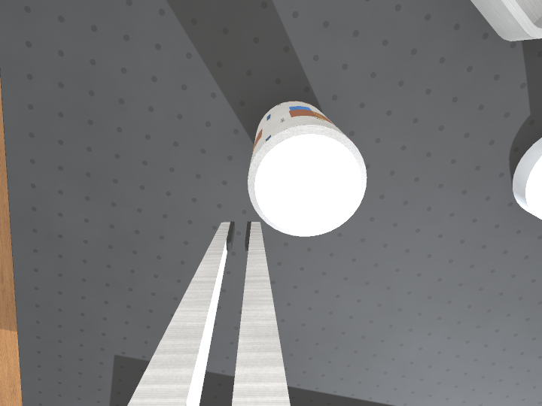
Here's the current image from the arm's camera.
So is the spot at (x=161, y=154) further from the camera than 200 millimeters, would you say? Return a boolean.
true
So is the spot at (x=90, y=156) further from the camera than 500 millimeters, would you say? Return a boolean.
false
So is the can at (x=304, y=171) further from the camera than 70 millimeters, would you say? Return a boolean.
true
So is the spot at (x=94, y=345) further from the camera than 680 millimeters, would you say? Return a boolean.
false
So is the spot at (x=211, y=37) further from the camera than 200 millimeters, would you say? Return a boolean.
true
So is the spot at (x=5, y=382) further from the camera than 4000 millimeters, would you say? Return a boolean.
false
